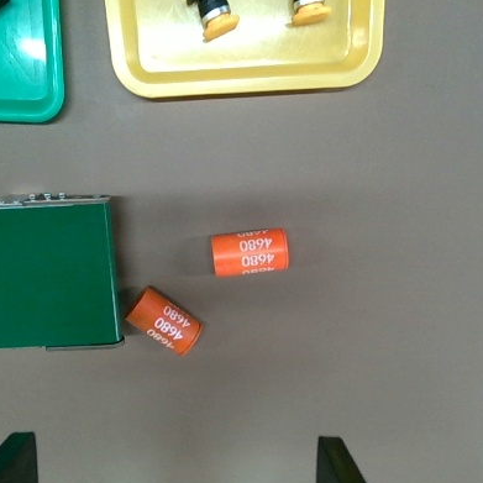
1. The orange numbered cylinder at (156, 315) should sit in the middle of the final image. Trimming is not allowed, only adding canvas: which side, left or right?
Left
2. In a horizontally flipped, selfie-style version of this photo, is the orange numbered cylinder at (156, 315) on the left or right?
Right
